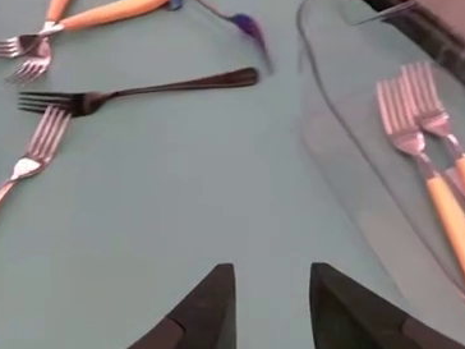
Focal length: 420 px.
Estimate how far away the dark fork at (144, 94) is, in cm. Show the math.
Actual span ≈ 21.6 cm
Edge pixels: (18, 108), (257, 82)
Span in the image = √((257 − 18)² + (108 − 82)²) = 240 px
Distance from the camera = focal length × actual span / span in the image = 420 × 21.6 / 240 = 37.8 cm
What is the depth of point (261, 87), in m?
0.369
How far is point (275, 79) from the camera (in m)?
0.371
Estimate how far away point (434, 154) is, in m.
0.328
